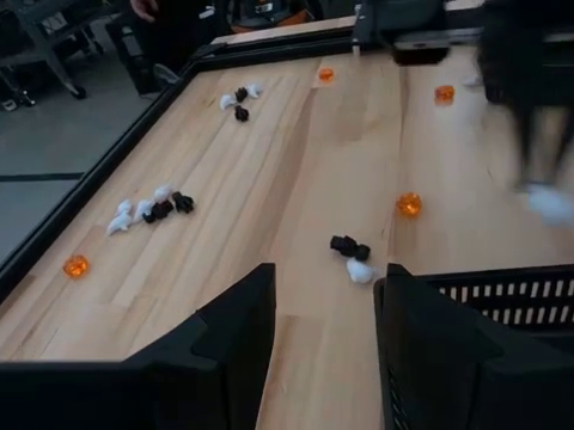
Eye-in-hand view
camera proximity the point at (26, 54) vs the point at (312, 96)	The point at (312, 96).
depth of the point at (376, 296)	24 centimeters.
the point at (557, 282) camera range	23 centimeters.
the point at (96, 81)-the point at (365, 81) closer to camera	The point at (365, 81).
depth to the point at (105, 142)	263 centimeters.
